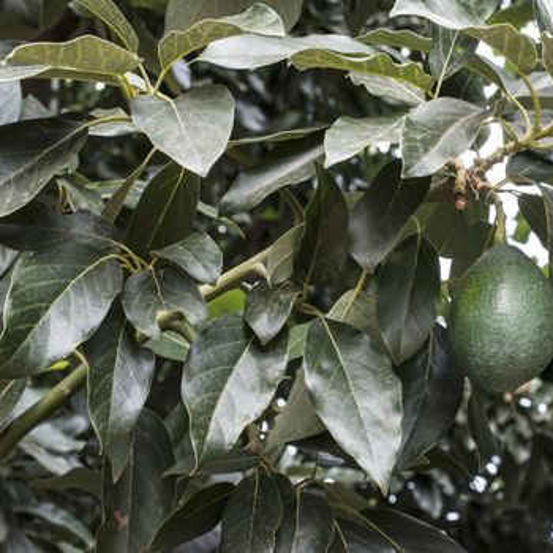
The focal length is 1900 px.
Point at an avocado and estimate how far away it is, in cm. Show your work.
Pixel: (503, 321)
Opposite edges: (498, 391), (507, 247)
Span in pixels = sqrt((507 - 498)**2 + (391 - 247)**2) = 144 px
Real span ~ 10.6 cm
Distance from the camera = focal length * real span / span in pixels = 1900 * 10.6 / 144 = 139.9 cm
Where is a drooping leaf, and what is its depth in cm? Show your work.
Pixel: (356, 395)
Opposite edges: (321, 318), (387, 485)
Span in pixels = sqrt((387 - 321)**2 + (485 - 318)**2) = 180 px
Real span ~ 12.8 cm
Distance from the camera = focal length * real span / span in pixels = 1900 * 12.8 / 180 = 135.1 cm
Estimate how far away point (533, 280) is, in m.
1.416
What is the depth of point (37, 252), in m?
1.369
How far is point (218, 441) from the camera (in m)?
1.308
